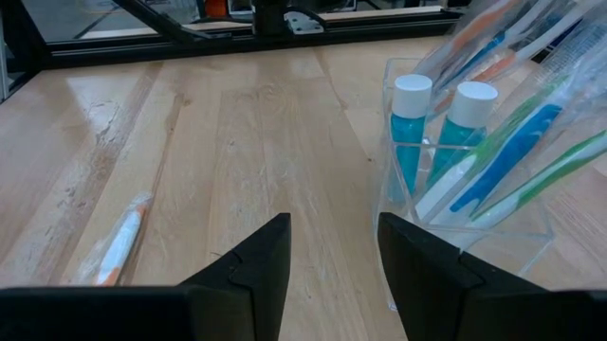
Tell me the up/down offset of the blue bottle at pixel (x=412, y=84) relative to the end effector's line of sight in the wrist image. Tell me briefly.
Roughly 4.0 cm up.
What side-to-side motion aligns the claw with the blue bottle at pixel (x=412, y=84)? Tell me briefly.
It comes to 5.4 cm right.
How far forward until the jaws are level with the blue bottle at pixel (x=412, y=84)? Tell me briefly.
9.6 cm forward.
